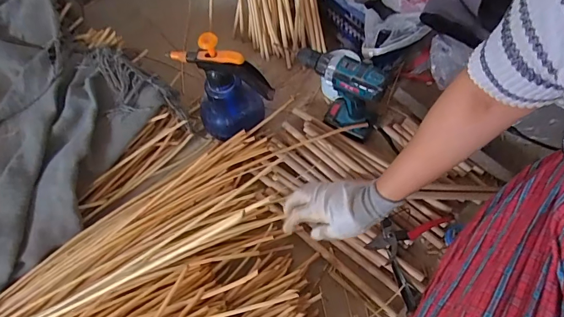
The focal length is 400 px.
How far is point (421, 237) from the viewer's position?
2.606 feet

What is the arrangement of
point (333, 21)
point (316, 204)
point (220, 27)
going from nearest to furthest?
point (316, 204)
point (333, 21)
point (220, 27)

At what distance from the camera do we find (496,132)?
0.470m

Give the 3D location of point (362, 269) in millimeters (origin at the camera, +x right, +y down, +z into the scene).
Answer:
(157, 218, 773)

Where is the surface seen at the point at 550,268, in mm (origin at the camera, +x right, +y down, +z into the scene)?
(262, 108, 386)

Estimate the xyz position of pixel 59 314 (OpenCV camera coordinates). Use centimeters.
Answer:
(-39.5, 27.8, 70.5)

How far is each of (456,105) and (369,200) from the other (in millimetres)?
183

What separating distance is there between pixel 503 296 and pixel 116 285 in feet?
2.072

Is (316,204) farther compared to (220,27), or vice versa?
(220,27)

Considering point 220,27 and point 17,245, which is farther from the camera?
point 220,27

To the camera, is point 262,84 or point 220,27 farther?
point 220,27

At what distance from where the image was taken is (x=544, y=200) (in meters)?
0.422

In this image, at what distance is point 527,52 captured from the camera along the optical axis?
0.303 metres

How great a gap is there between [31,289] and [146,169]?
0.312 m

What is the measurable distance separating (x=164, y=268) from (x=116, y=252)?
0.110m

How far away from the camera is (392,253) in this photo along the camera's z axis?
0.761 m

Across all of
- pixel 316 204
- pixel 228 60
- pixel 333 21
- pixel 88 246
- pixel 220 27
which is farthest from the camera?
pixel 220 27

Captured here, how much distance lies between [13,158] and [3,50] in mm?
246

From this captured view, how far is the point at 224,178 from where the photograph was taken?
2.724ft

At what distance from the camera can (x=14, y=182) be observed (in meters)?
0.749

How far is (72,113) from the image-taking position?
2.633ft

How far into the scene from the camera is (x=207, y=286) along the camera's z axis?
72.3 centimetres

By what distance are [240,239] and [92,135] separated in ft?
1.224
